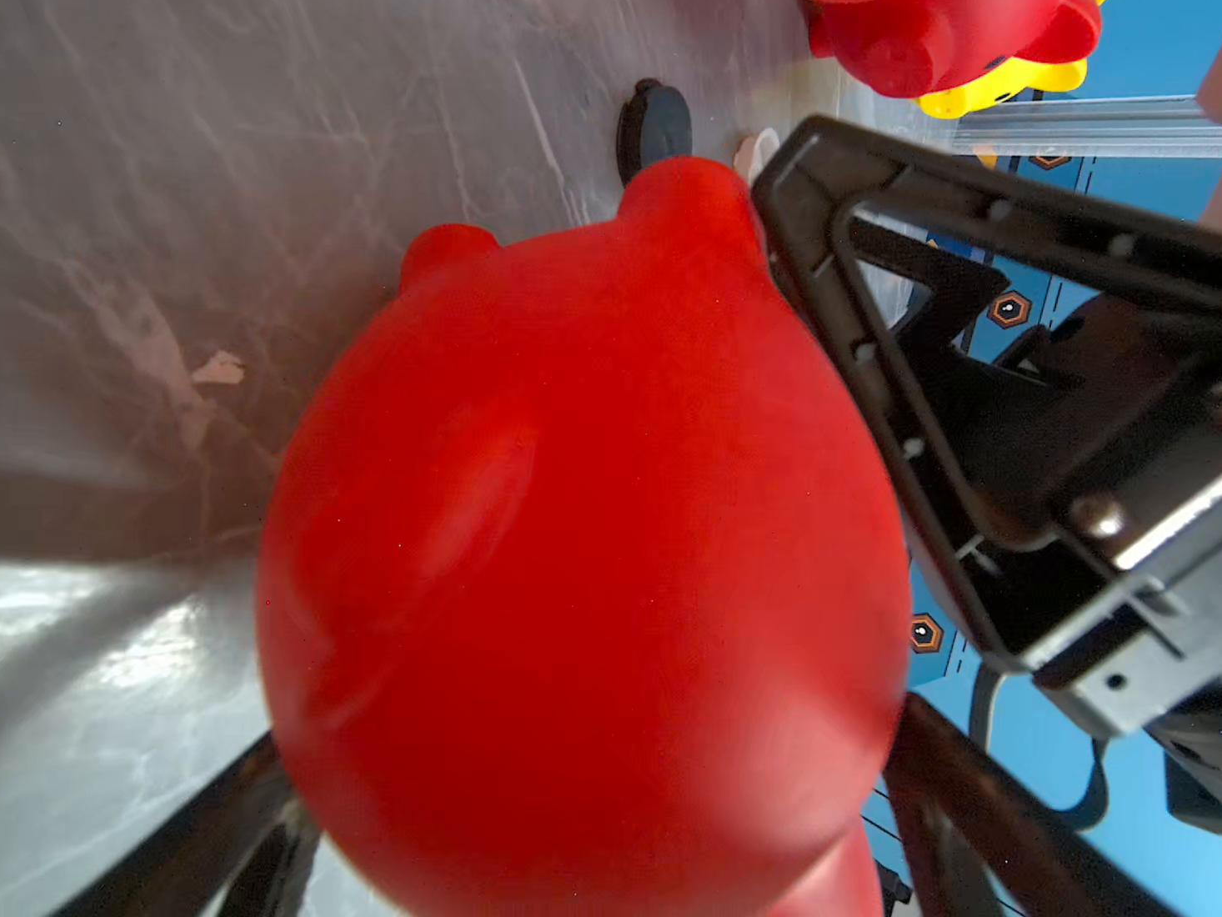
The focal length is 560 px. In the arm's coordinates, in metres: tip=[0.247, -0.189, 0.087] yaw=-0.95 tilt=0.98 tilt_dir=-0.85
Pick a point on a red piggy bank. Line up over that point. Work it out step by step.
Red piggy bank: pixel (1001, 2)
Going straight down, the gripper lands at: (365, 568)
Gap right in the image ≈ 0.217 m
Gap up in the image ≈ 0.133 m
Image right, in the arm's axes = (cos(yaw), sin(yaw)) = (cos(-0.95), sin(-0.95)) = (0.582, -0.813)
Image up, in the arm's axes = (-sin(yaw), cos(yaw)) = (0.813, 0.582)
Move = gap right × image right + gap up × image up = 0.217 × (0.582, -0.813) + 0.133 × (0.813, 0.582) = (0.234, -0.099) m
Goal = tip + move = (0.247, -0.189) + (0.234, -0.099) = (0.481, -0.288) m
Distance to move = √(0.234² + (-0.099)²) = 0.254 m
Lined up to begin with (within 0.02 m)? 0.254 ≥ 0.02, so no
